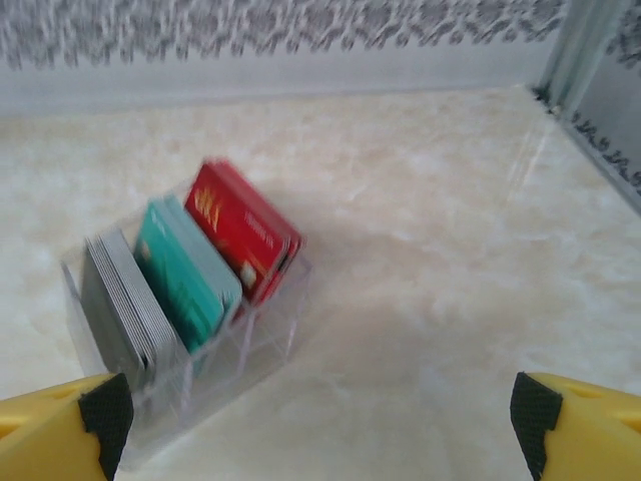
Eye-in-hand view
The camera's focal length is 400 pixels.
depth order pixel (105,163) vs pixel (101,309) - farther: pixel (105,163)
camera depth of pixel (119,423): 9.0 centimeters
straight-line distance pixel (105,163) to pixel (101,309): 21.6 centimeters
camera depth of pixel (311,143): 37.2 centimeters
pixel (343,147) → pixel (510,60) length: 24.5 centimeters
